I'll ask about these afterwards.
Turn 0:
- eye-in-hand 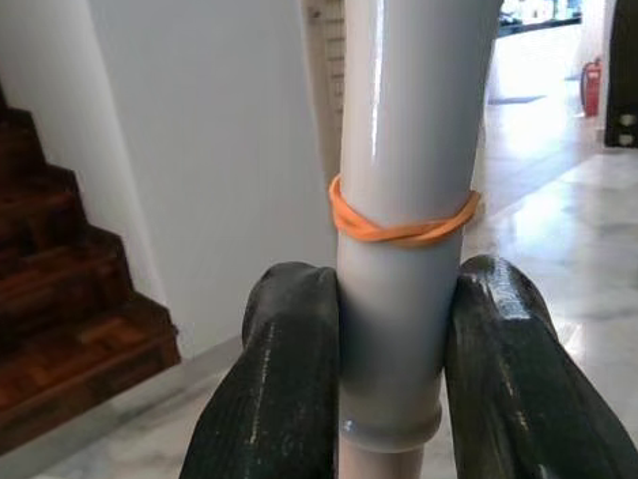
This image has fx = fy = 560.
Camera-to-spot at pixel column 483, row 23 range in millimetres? Roughly 72 millimetres from the viewpoint.
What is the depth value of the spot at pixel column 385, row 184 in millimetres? It's about 79 millimetres away.
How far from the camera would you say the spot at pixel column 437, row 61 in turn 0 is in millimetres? Maybe 72 millimetres.
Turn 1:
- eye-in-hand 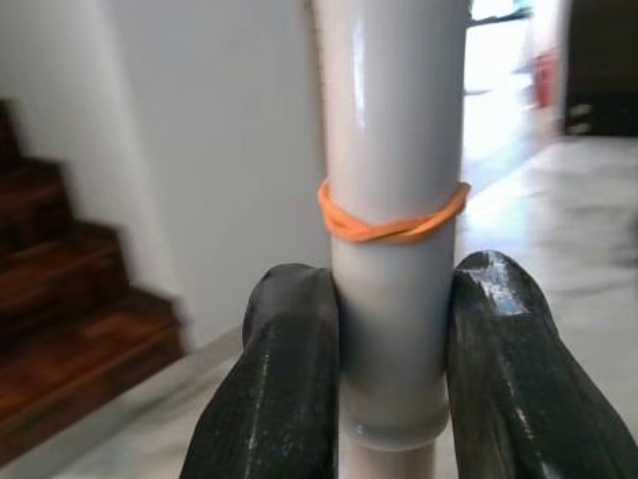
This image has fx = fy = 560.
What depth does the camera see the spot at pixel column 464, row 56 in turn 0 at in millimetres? It's about 73 millimetres away.
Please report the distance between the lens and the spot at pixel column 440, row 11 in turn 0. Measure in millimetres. The spot at pixel column 440, row 11 in turn 0 sits about 69 millimetres away.
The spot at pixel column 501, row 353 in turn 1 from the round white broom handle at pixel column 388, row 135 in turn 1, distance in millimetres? About 32 millimetres.
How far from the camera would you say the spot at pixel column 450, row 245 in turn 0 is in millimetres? Roughly 88 millimetres from the viewpoint.
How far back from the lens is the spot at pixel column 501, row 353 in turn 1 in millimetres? The camera is 70 millimetres from the spot at pixel column 501, row 353 in turn 1.
